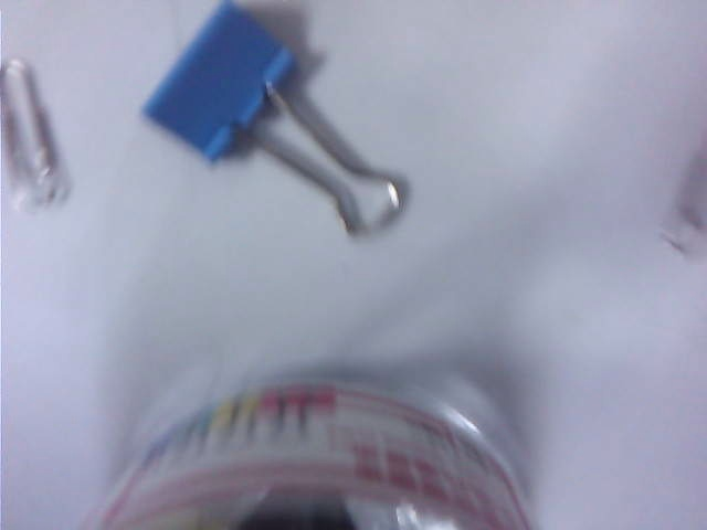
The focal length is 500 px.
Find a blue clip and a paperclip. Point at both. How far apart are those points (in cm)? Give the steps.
Blue clip: at (222, 80), depth ~ 9.0 cm
Paperclip: at (31, 139), depth ~ 9.9 cm
Difference in the image plane ~ 4.1 cm
Depth difference = 9.9 - 9.0 = 0.9 cm
Distance = sqrt(difference in the image plane**2 + depth difference**2) = sqrt(4.1**2 + 0.9**2) = 4.2 cm
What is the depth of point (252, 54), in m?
0.089
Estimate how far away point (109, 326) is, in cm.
10.8
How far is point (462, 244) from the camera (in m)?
0.103
